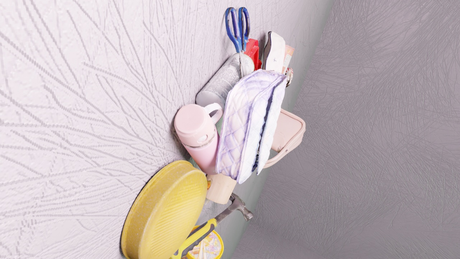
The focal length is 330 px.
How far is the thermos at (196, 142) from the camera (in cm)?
60.6
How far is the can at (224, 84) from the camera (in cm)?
62.5
